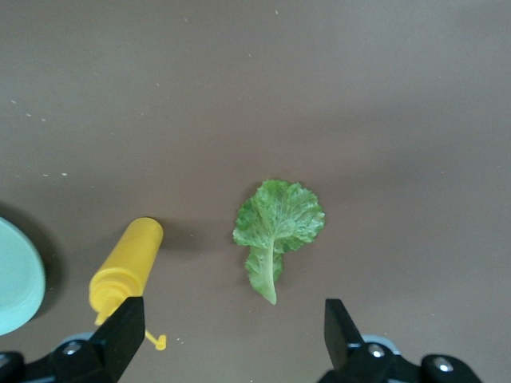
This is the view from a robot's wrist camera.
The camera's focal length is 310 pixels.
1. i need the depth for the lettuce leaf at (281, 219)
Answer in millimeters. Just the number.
413
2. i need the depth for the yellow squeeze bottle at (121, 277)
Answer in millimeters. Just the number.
291
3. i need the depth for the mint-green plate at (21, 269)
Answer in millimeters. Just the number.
412
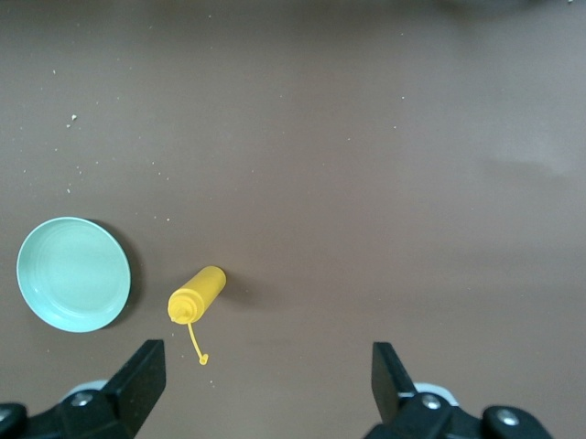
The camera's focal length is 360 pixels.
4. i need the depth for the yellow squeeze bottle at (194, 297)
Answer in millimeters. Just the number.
459
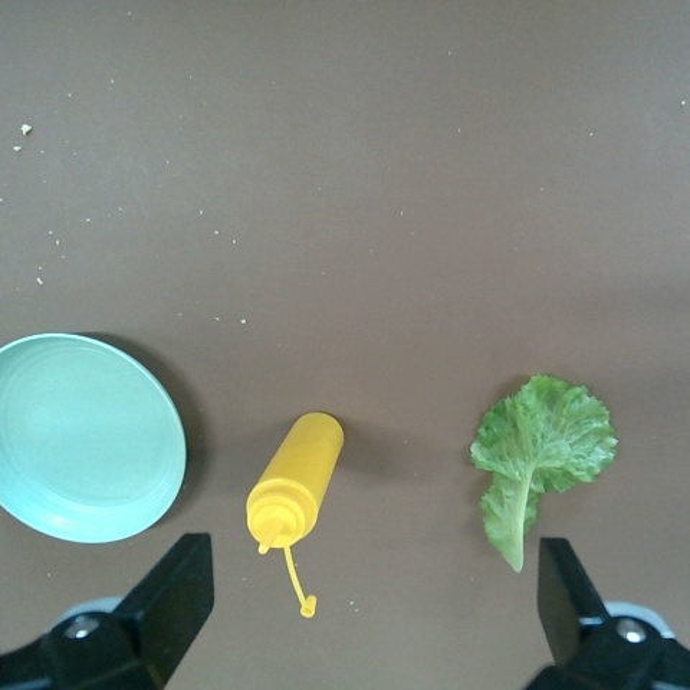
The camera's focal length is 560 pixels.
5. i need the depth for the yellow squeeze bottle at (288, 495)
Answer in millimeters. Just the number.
358
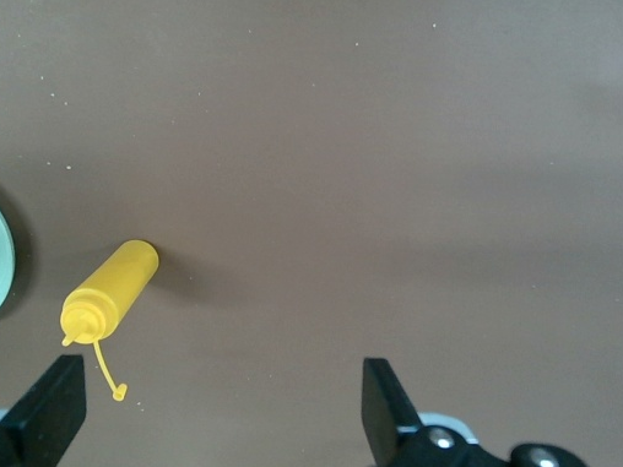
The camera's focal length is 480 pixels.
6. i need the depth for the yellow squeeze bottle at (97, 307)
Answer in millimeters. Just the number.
384
